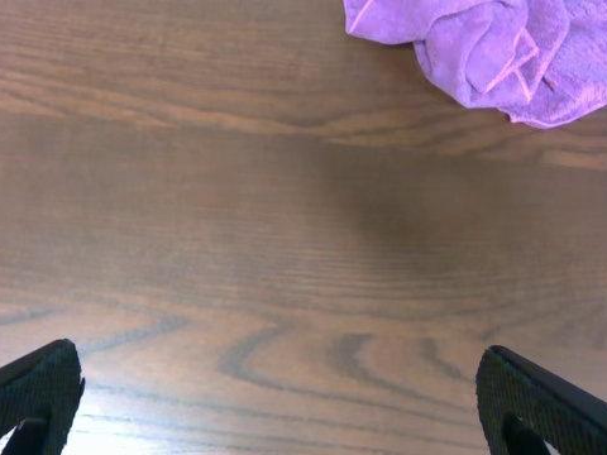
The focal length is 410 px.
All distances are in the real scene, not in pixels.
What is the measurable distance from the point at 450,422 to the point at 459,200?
7.90 inches

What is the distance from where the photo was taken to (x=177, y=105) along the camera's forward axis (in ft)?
1.283

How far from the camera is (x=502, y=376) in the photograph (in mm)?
88

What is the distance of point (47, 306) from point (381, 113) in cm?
35.7

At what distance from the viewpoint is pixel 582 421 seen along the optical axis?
0.218 feet

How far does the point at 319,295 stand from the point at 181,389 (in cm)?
13.9

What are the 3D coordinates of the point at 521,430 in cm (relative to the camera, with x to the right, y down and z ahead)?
(4.3, 4.0, 8.4)

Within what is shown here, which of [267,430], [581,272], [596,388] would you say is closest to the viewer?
[267,430]

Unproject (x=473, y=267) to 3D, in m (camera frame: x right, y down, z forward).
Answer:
(0.157, 0.037, 0.393)

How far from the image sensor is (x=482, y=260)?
396 millimetres

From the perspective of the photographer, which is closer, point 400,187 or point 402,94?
point 400,187

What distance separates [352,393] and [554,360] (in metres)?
0.188

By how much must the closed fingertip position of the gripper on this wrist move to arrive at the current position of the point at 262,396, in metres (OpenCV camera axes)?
(-0.027, 0.104, 0.240)

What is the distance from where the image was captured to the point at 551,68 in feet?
1.385

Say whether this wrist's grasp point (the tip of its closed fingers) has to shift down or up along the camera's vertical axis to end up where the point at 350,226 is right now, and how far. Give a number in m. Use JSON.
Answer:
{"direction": "up", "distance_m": 0.035}

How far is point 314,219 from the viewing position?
0.381 meters

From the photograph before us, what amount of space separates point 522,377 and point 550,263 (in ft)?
1.239

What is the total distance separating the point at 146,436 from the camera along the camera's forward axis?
31.4 centimetres

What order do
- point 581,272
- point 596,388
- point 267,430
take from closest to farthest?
point 267,430
point 596,388
point 581,272

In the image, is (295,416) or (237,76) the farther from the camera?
(237,76)

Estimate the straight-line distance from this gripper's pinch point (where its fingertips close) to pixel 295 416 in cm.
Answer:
26.9

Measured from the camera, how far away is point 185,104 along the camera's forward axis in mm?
392

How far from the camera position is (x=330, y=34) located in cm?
43.9

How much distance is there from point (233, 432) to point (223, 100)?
11.82 inches

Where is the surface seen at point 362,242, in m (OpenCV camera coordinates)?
(0.053, 0.013, 0.383)

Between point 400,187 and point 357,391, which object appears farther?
point 400,187

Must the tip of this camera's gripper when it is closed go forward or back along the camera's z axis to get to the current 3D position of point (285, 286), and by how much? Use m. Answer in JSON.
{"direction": "forward", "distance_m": 0.267}
